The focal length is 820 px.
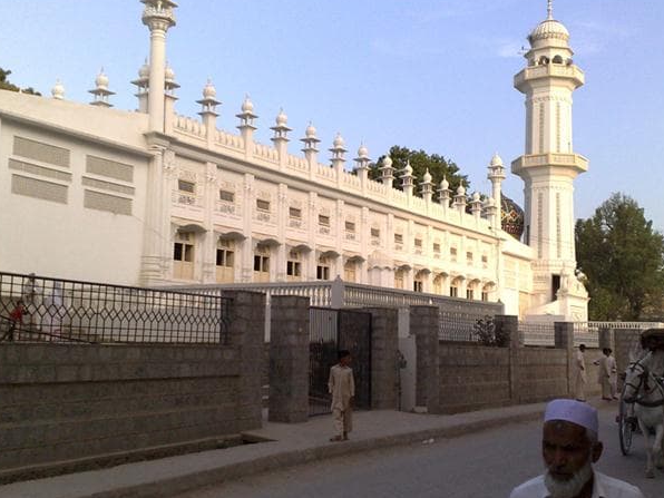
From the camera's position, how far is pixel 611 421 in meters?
20.0

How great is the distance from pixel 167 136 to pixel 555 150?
1415 inches

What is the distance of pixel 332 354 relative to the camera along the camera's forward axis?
58.7ft

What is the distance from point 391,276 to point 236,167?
12647mm

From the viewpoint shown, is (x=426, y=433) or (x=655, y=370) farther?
(x=426, y=433)

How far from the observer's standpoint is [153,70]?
97.6ft

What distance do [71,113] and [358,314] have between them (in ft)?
43.4

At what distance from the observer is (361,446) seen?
544 inches

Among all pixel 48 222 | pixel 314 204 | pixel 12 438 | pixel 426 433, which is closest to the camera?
pixel 12 438

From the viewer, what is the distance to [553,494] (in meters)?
2.72

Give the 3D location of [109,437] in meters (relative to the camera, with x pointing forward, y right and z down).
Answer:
(10.58, -2.85, 2.41)

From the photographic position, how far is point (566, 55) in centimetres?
5934

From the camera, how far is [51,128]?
25636 mm

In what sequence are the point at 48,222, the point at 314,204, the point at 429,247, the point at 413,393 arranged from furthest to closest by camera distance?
1. the point at 429,247
2. the point at 314,204
3. the point at 48,222
4. the point at 413,393

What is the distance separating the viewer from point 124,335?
37.3 feet

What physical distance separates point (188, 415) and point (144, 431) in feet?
3.59

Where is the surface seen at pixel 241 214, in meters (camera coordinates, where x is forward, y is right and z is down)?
(33.19, -3.67, -1.40)

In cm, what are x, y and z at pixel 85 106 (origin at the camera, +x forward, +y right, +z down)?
(2710, -819, -473)

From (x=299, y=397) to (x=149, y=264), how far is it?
14630mm

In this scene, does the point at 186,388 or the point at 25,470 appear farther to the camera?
the point at 186,388

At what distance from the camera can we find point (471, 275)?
51.0m

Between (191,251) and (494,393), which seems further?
(191,251)

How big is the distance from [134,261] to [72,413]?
19094 millimetres
